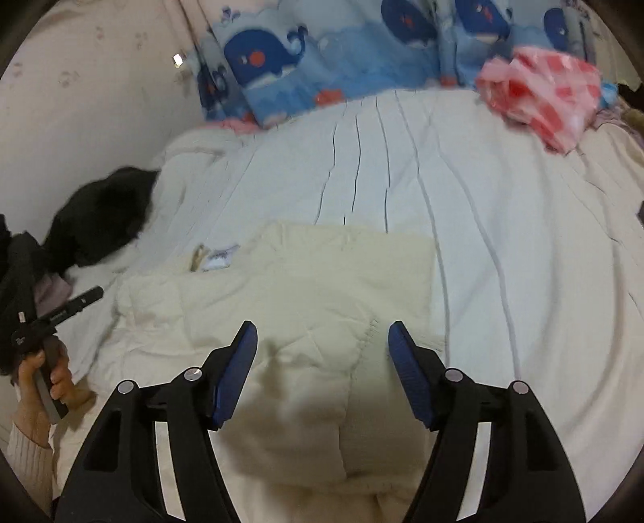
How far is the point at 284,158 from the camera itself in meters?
0.52

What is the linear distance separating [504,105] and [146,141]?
56.20 inches

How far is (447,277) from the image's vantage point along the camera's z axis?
214 millimetres

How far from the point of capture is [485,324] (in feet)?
0.55

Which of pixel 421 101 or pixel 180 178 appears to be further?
pixel 180 178

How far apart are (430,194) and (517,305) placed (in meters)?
0.18

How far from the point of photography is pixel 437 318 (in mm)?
192

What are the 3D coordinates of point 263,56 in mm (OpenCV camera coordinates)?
(-187, -662, 578)

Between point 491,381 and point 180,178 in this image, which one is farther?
point 180,178

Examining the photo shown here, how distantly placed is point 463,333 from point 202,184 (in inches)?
27.13

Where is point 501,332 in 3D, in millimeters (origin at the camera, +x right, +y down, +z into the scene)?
(146, 58, 155)

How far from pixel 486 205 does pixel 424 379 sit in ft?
0.85

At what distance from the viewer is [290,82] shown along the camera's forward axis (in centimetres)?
64.6

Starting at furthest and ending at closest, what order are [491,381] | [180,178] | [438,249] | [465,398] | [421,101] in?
[180,178] → [421,101] → [438,249] → [491,381] → [465,398]

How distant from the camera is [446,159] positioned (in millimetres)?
328

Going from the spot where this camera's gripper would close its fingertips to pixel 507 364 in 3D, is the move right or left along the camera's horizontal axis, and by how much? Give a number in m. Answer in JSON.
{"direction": "right", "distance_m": 0.141}

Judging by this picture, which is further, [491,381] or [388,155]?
[388,155]

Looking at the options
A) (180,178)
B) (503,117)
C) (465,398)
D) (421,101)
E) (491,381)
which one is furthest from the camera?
(180,178)

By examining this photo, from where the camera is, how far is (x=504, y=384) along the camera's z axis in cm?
12.8

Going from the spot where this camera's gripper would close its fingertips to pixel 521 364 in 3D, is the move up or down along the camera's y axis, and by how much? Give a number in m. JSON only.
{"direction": "down", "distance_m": 0.042}

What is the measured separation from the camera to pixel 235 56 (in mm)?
568

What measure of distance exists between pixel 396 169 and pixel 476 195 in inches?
5.43

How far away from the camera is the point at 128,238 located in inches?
20.78

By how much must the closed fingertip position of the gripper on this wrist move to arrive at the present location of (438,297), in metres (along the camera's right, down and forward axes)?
(0.105, -0.004, 0.076)

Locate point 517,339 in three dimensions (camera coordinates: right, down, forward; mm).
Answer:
(157, 63, 144)

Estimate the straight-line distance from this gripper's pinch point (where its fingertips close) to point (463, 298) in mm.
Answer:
140

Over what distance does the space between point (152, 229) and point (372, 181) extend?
59.4 cm
